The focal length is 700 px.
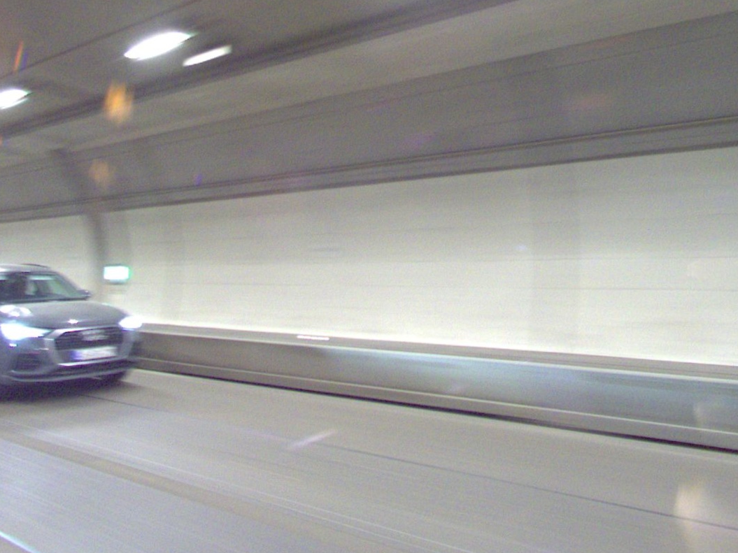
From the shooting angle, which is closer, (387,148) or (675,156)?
(675,156)

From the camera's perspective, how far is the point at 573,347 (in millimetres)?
11135

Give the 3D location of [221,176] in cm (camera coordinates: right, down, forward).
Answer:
(-338, -222, 1570)

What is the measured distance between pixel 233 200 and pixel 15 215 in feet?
33.8

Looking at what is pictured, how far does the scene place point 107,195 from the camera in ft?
60.9

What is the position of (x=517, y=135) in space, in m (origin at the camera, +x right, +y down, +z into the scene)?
(2.41, -2.23, 11.46)

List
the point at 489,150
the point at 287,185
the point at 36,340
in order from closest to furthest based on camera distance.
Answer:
the point at 36,340
the point at 489,150
the point at 287,185

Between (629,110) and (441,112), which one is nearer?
(629,110)

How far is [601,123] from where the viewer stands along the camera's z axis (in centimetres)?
1066

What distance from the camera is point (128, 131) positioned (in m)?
16.3

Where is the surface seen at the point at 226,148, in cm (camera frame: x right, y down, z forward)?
(-313, -273, 1511)

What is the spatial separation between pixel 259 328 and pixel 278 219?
92.5 inches

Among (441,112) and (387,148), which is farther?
(387,148)

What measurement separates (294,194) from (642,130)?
700 centimetres

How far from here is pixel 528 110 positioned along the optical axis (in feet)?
36.6

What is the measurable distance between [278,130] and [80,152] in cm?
709

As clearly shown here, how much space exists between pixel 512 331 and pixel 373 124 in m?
4.40

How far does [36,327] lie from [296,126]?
6.49 m

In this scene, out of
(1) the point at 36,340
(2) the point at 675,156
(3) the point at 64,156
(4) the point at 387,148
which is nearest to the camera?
(1) the point at 36,340

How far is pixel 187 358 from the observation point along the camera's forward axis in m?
9.50

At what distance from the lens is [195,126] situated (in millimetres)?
15166

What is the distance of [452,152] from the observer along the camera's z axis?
12.3m

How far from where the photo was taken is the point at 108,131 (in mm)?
16371
